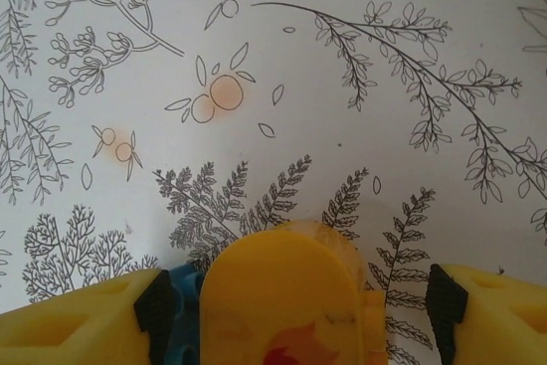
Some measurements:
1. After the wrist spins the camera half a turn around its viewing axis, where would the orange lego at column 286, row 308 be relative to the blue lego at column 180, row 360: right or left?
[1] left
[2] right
[1] left
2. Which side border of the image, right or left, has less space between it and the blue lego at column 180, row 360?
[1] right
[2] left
[2] left
